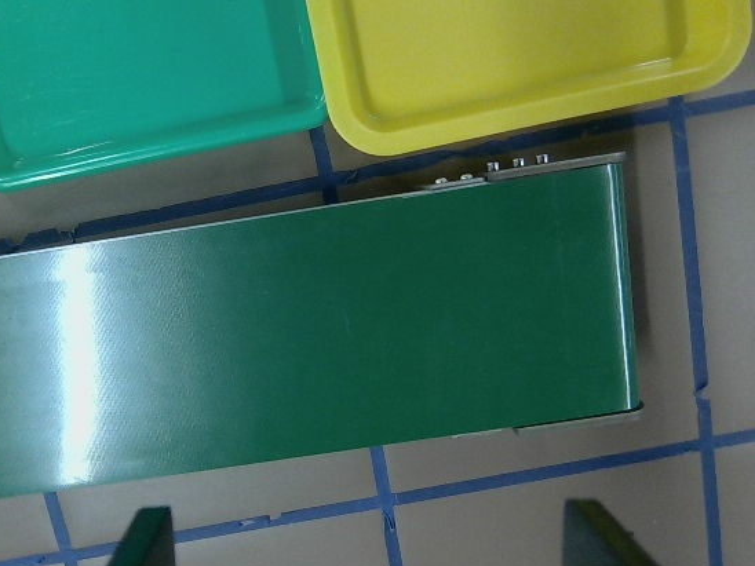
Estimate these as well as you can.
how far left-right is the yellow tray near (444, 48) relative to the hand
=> Right by 2.8 in
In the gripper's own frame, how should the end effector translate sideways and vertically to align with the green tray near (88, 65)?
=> Left by 6.4 in, then up by 6.8 in
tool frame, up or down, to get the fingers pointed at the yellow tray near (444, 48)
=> Up
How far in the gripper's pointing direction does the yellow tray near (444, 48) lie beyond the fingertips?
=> 11.1 in
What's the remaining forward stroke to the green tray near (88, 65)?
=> 11.2 in
